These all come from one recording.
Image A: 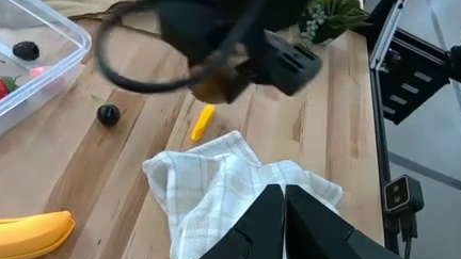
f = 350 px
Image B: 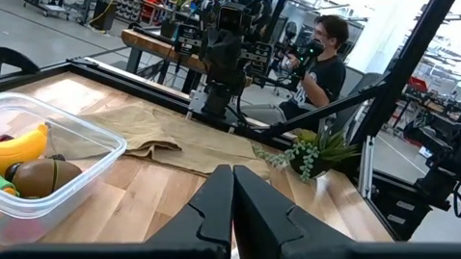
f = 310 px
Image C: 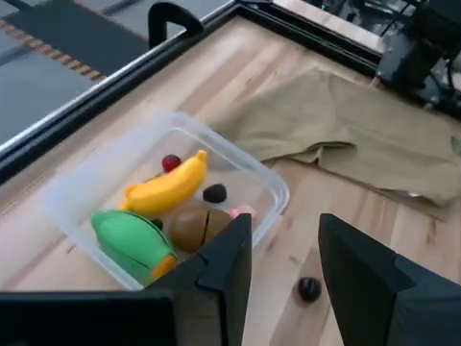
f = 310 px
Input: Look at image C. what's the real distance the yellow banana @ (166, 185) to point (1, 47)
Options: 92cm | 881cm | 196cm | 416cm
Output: 196cm
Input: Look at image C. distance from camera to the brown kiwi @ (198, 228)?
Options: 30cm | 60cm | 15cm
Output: 30cm
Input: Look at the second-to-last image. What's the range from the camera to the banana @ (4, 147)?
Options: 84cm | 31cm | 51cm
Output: 31cm
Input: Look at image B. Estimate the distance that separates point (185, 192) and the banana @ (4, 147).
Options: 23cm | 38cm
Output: 23cm
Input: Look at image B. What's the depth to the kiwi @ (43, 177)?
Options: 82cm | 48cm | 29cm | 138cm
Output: 29cm
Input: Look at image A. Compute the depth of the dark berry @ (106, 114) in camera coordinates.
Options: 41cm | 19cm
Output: 41cm
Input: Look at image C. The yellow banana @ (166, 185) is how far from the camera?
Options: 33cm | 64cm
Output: 33cm
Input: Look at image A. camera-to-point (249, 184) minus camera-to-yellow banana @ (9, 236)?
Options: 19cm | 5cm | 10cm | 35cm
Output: 10cm
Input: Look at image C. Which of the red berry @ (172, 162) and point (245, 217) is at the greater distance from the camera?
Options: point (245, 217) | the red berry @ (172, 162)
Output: the red berry @ (172, 162)
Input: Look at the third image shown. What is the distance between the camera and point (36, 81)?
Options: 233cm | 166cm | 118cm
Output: 166cm
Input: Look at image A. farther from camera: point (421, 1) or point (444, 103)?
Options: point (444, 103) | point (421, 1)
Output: point (421, 1)
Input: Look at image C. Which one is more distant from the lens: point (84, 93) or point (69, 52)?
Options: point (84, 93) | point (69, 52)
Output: point (69, 52)
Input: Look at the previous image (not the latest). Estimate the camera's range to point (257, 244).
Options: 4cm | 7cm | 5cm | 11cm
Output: 7cm
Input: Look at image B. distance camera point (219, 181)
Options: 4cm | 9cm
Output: 9cm
